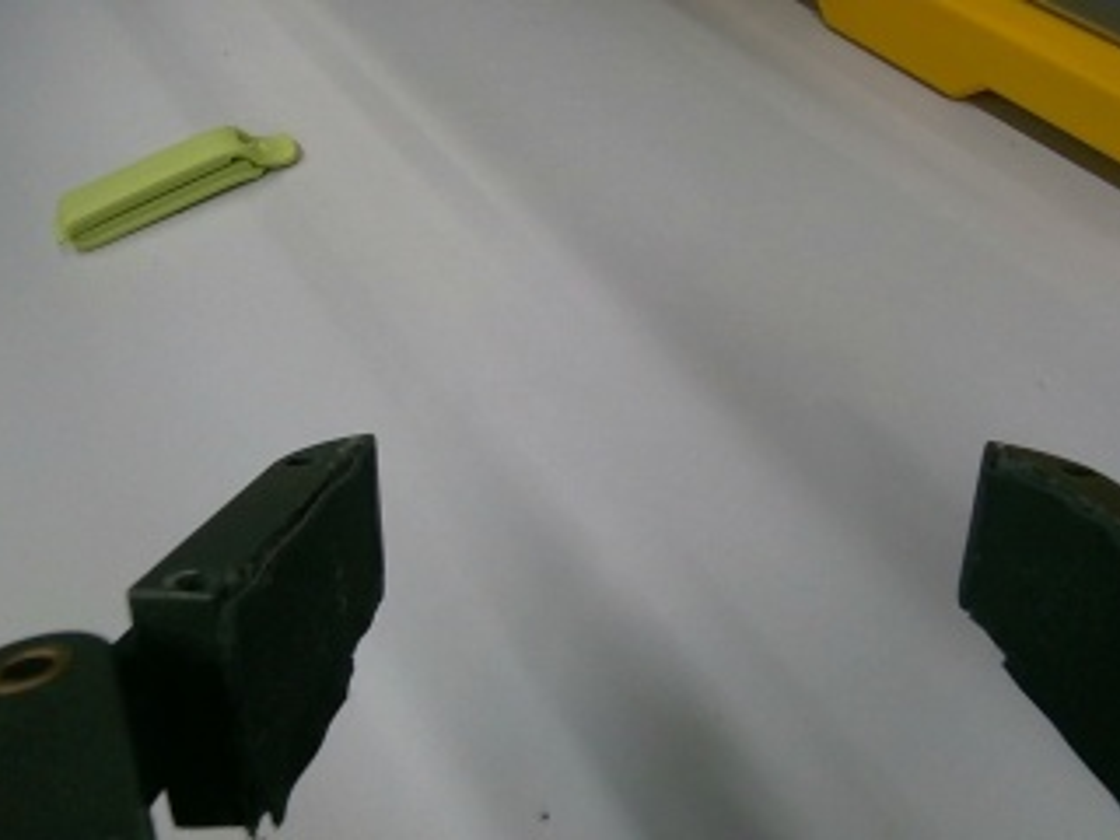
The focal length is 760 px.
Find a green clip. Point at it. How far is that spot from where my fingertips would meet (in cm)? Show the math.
Where the fingertips would meet: pixel (657, 464), depth ≈ 11.2 cm
Green clip: pixel (225, 159), depth ≈ 21.1 cm
Forward = object depth − fingertip depth = 21.1 − 11.2 = 9.9 cm
Right of the fingertips ≈ -11.3 cm
Down from the fingertips ≈ -7.9 cm
Distance = √(forward² + right² + down²) = √(9.9² + (-11.3)² + (-7.9)²) = 17.0 cm
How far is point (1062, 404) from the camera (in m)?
0.163
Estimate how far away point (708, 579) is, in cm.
14.9
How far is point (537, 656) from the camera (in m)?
0.144
